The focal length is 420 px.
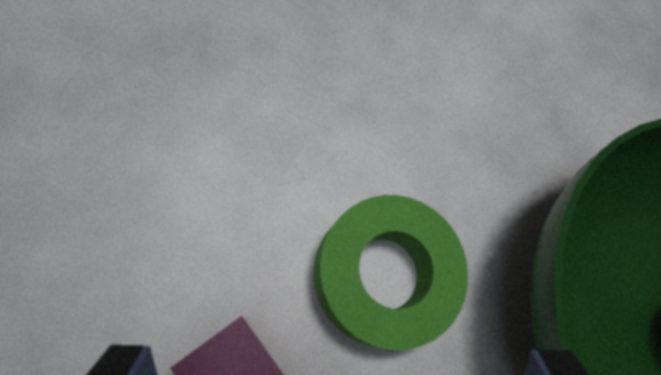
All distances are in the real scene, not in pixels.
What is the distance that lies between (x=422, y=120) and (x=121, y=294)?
0.158 metres

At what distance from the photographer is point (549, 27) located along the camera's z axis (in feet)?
0.833

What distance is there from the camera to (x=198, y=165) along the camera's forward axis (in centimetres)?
18.8

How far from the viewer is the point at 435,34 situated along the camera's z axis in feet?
0.773

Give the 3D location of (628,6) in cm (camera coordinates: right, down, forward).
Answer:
(19.0, -11.4, 27.3)

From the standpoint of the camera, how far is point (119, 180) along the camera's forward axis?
0.180 metres

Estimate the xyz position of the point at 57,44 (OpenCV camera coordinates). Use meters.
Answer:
(-0.118, -0.061, 0.194)

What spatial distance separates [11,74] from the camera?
18.6 cm

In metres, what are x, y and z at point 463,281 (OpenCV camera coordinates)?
(0.056, 0.040, 0.174)

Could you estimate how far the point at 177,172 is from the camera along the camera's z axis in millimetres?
186

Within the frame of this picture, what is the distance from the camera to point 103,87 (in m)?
0.191

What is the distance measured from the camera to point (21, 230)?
0.167 m

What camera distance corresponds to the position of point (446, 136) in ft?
0.712
